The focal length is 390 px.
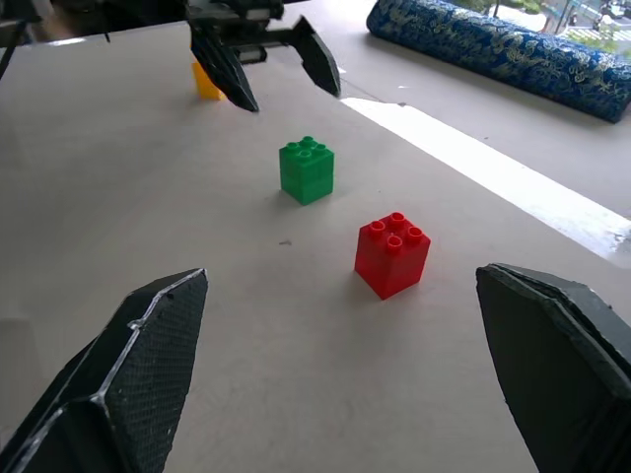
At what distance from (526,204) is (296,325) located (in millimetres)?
201

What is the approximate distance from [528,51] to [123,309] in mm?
500

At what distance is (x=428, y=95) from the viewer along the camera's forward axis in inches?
17.18

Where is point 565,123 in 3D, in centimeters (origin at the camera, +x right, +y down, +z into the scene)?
(26.2, -11.7, 39.2)

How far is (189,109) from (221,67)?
0.522 feet

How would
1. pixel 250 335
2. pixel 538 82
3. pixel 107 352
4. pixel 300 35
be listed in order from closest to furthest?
pixel 107 352, pixel 250 335, pixel 300 35, pixel 538 82

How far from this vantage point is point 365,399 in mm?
184

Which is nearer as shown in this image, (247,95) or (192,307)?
(192,307)

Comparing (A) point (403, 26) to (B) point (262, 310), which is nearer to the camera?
(B) point (262, 310)

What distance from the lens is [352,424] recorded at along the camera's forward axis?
0.176 meters

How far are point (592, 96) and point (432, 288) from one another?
0.315m

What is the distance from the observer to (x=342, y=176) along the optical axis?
317mm

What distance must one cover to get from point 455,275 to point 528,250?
0.191ft

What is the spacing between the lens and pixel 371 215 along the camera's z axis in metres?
0.282

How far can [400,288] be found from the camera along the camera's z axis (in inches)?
9.02

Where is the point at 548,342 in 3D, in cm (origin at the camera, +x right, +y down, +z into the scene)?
(4.3, 1.9, 6.9)

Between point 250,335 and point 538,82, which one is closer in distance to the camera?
point 250,335

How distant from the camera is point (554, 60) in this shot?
408 millimetres

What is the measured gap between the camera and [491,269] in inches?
3.70

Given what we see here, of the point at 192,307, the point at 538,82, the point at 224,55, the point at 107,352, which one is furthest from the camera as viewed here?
the point at 538,82

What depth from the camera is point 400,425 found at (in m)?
0.174

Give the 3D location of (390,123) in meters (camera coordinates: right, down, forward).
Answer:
(0.080, -0.113, 0.385)

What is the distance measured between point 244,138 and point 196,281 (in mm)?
288
